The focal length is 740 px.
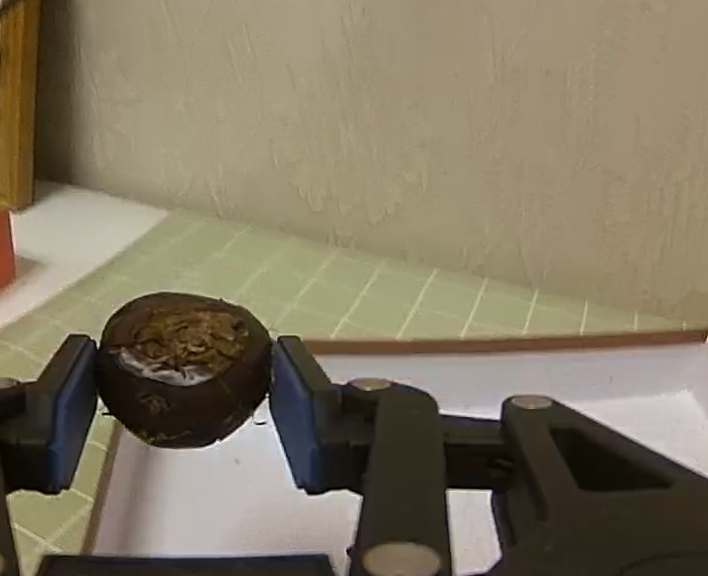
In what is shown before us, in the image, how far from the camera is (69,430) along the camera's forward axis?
0.112m

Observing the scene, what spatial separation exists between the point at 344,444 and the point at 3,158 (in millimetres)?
565

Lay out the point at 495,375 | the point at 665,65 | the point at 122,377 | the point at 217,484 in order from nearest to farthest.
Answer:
the point at 122,377, the point at 217,484, the point at 495,375, the point at 665,65

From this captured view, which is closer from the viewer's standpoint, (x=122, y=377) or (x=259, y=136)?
(x=122, y=377)

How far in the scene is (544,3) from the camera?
0.464 m

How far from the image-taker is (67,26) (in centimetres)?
59.2

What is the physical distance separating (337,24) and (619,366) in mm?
309

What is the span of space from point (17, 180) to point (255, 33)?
0.782ft

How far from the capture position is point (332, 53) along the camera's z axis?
52.9 cm

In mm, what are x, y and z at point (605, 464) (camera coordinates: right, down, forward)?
(34, 24, 92)

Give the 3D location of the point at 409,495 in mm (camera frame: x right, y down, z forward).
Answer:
(7, 23, 81)

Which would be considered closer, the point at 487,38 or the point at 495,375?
the point at 495,375

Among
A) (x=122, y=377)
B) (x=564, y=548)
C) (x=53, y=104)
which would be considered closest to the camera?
(x=564, y=548)

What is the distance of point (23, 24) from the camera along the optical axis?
0.530 meters

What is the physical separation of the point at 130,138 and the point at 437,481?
1.948 ft

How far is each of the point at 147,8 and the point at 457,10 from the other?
0.257m

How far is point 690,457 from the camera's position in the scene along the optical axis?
371 mm

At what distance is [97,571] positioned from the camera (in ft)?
0.203

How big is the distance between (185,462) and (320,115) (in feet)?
0.994

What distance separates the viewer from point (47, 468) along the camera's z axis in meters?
0.100

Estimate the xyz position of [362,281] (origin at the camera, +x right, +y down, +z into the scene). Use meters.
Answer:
(0.006, -0.004, 0.518)

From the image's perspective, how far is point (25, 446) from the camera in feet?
0.318

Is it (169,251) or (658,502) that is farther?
(169,251)
